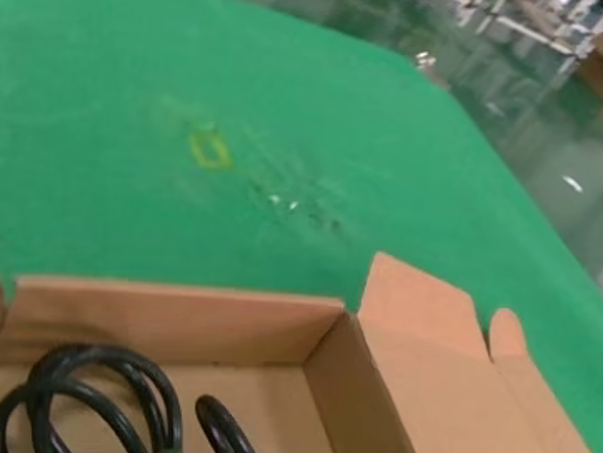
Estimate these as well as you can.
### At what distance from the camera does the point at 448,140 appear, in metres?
0.760 m

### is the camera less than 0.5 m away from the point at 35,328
yes

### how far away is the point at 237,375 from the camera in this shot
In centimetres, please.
36.6 cm

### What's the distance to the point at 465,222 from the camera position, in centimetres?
63.7 cm

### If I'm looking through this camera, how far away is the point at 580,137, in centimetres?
395.7 cm

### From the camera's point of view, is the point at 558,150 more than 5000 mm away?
no

